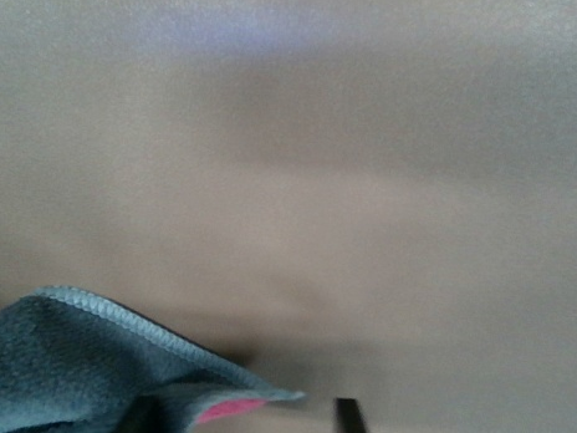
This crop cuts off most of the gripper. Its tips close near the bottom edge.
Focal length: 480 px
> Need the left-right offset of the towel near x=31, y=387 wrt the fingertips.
Left by 63mm.
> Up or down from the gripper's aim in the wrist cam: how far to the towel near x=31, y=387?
Up by 21mm.
